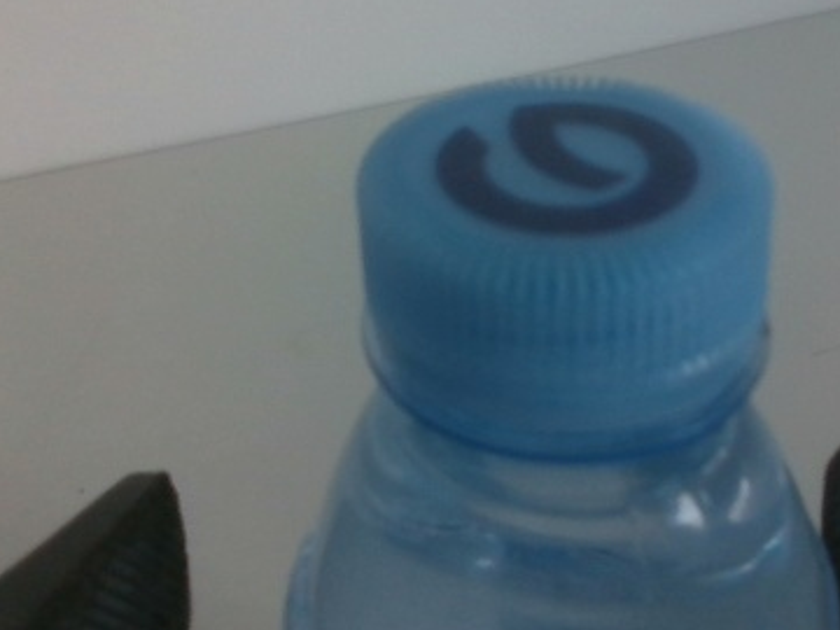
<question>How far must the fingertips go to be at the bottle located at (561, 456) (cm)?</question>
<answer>about 16.6 centimetres</answer>
